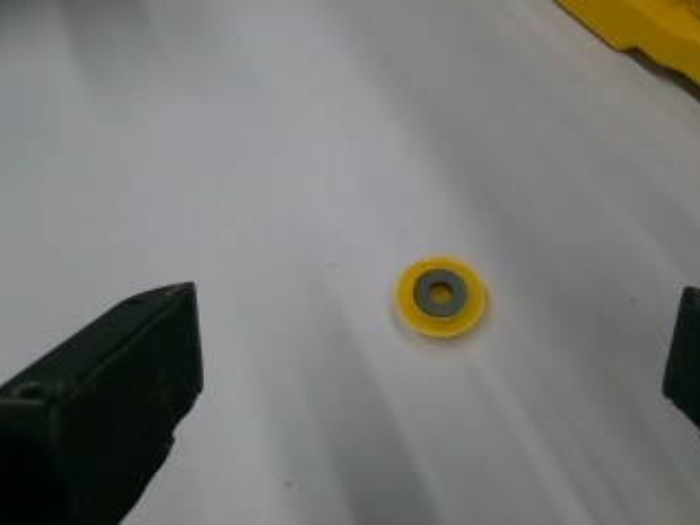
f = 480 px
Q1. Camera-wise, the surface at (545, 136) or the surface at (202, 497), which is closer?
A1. Going with the surface at (202, 497).

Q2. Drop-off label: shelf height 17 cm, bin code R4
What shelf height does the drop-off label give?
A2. The label gives a shelf height of 17 cm.

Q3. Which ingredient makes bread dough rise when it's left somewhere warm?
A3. Yeast

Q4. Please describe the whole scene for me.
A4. The view looks down on a pale grey-white surface with soft streaks of shadow and light. A small yellow disc with a grey ring lies right of centre, and dark gripper fingers reach in from the left and right edges. Part of another yellow object shows in the top right corner.

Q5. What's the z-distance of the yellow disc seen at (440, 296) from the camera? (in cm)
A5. Maybe 15.9 cm.

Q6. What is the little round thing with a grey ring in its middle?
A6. A yellow disc-shaped cap or washer

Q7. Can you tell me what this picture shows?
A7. A small round yellow piece with a grey ring on top sits on a pale surface, between two dark gripper fingers.

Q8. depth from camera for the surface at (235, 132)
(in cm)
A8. It's 21.4 cm away.

